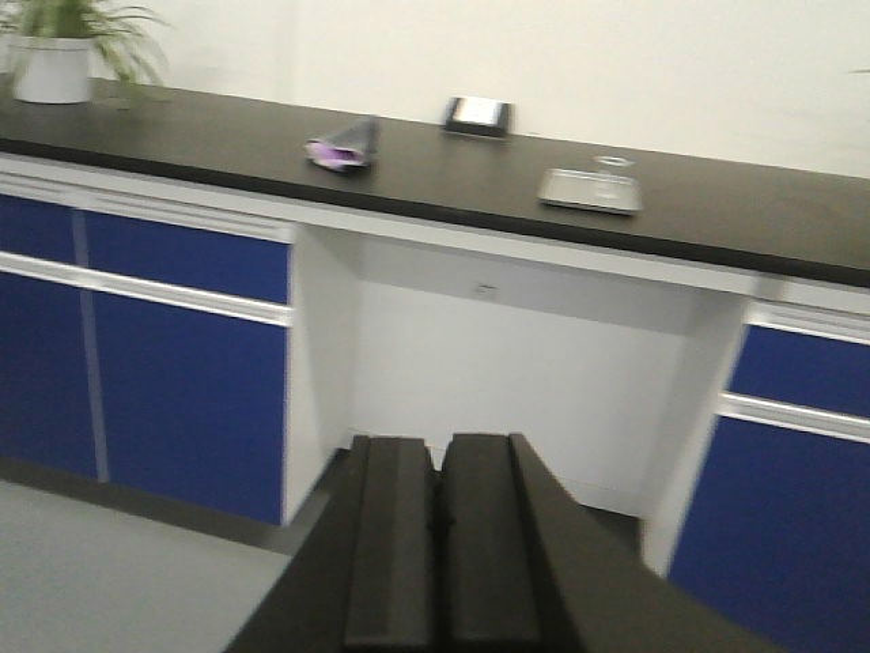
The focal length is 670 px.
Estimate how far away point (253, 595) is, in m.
1.266
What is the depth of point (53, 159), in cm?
109.8
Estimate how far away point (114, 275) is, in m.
1.185
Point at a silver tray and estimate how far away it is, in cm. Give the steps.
Position in the image: (575, 189)
Edge pixels: (541, 184), (639, 197)
Apparent size = sqrt((639 - 541)**2 + (197 - 184)**2) = 99 px
Physical size ~ 15.9 cm
Distance = focal length * physical size / apparent size = 670 * 15.9 / 99 = 107.6 cm
